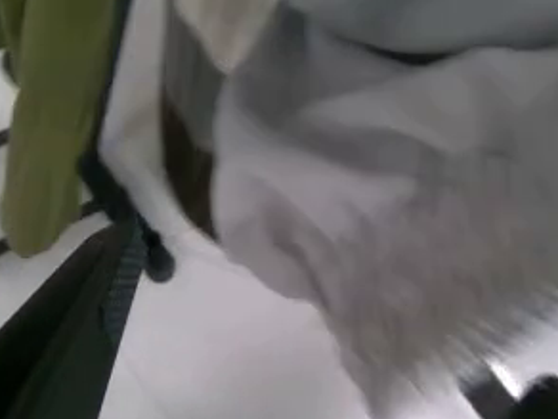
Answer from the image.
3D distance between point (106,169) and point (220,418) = 388 millimeters.
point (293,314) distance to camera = 935 millimeters.
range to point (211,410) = 826 millimeters.
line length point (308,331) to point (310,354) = 35 millimeters.
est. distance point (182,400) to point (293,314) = 212 millimeters.
